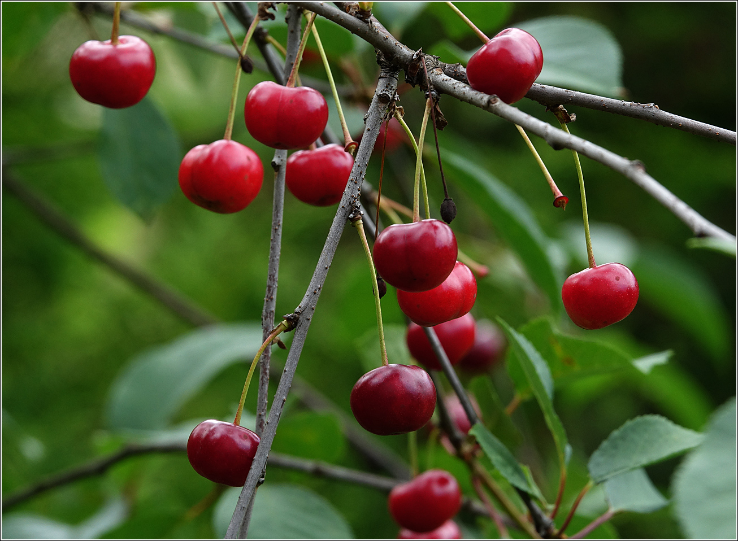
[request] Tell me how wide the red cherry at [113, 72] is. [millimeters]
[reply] 22 mm
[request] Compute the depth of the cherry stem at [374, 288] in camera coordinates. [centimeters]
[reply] 21.1 cm
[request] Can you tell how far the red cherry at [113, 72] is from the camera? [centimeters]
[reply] 23.2 cm
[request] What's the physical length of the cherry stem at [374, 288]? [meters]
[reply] 0.032 m
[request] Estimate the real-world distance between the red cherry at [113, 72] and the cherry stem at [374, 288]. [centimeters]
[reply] 8.7 cm
